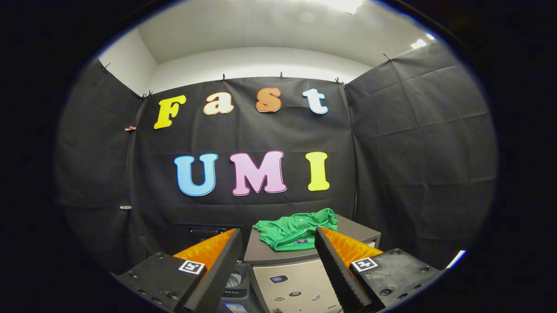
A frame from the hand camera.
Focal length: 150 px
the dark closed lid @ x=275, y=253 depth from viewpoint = 31.5 centimetres
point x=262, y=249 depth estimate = 34.3 centimetres
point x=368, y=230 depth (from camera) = 37.0 centimetres
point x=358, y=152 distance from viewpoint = 102.3 centimetres
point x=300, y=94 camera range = 116.7 centimetres
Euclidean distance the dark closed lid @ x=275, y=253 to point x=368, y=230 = 30.5 centimetres
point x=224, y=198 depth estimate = 89.9 centimetres
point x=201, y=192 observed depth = 88.8 centimetres
